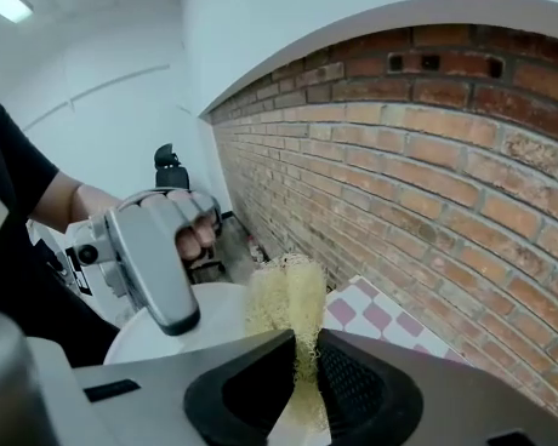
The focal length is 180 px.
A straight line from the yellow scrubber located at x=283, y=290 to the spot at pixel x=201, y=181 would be 263.7cm long.
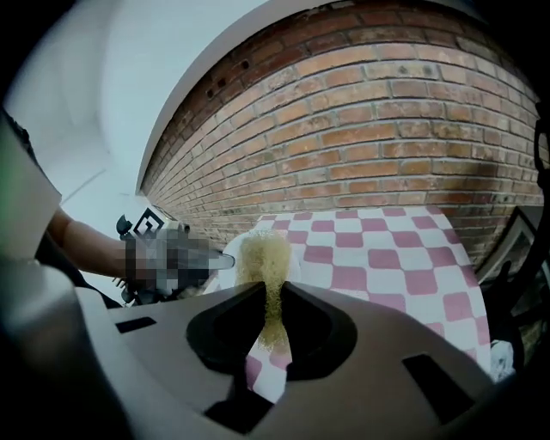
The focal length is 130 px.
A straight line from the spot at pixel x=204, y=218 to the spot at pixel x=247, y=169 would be 74.1cm long.
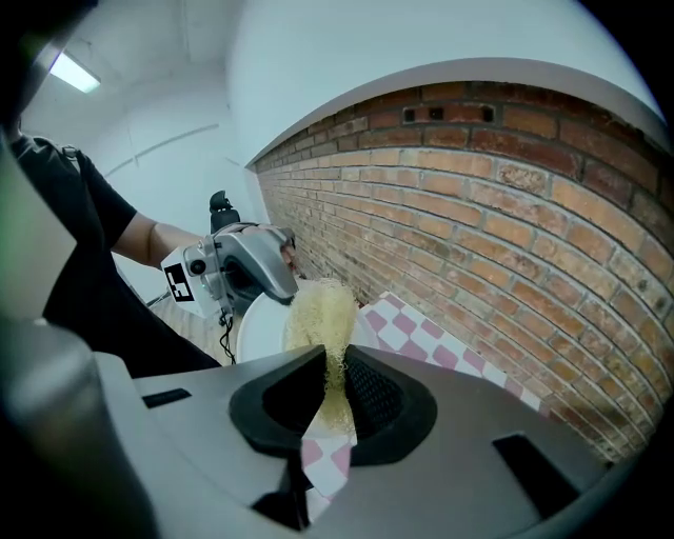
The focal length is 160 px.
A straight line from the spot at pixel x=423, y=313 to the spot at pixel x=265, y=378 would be 62.2cm long.
